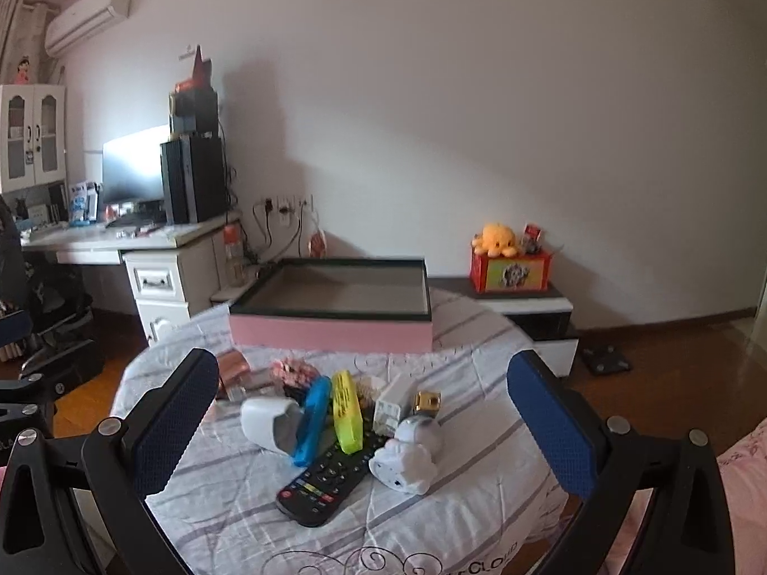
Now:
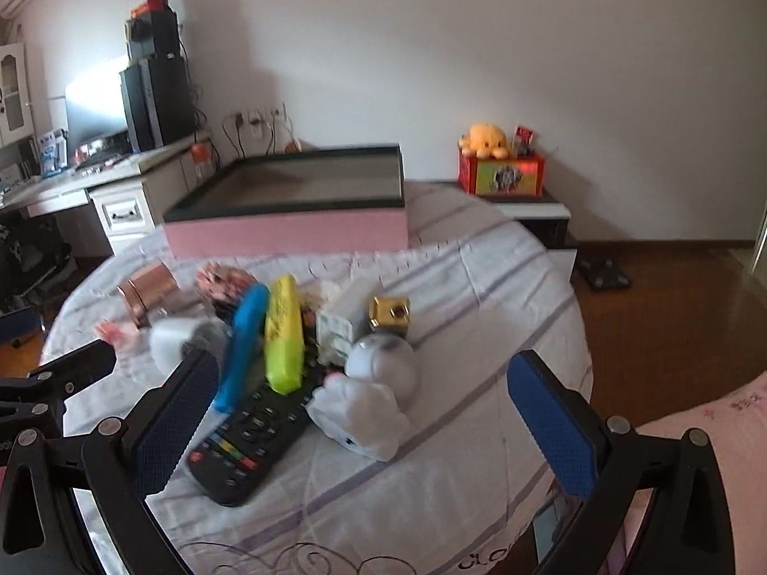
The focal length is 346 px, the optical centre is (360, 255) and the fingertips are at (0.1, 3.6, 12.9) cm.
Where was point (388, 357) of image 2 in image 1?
[424, 429]
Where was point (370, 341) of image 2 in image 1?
[413, 420]
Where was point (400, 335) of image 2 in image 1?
[432, 416]
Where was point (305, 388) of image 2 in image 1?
[365, 450]
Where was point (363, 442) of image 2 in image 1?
[409, 481]
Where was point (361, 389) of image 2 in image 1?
[409, 447]
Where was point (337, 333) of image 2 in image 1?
[389, 415]
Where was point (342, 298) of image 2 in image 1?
[391, 390]
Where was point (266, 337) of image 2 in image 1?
[334, 415]
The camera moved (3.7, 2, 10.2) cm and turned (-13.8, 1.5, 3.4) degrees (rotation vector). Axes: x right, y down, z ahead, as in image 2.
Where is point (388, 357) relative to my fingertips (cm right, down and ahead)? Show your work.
Same point in image 1: (424, 429)
Lens distortion: too large to triangulate
Estimated depth ≈ 17.8 cm
Right of the camera ≈ 1.5 cm
Down from the camera ≈ 5.4 cm
From the fingertips = (right, down, depth) - fingertips = (1.5, 5.4, 17.8) - (0.1, 3.6, 12.9) = (1.4, 1.8, 4.9) cm
Between the fingers? no
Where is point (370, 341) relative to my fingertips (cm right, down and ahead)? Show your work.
Same point in image 1: (413, 420)
Lens distortion: too large to triangulate
Estimated depth ≈ 18.3 cm
Right of the camera ≈ 0.5 cm
Down from the camera ≈ 4.7 cm
From the fingertips = (right, down, depth) - fingertips = (0.5, 4.7, 18.3) - (0.1, 3.6, 12.9) = (0.4, 1.1, 5.4) cm
Between the fingers? no
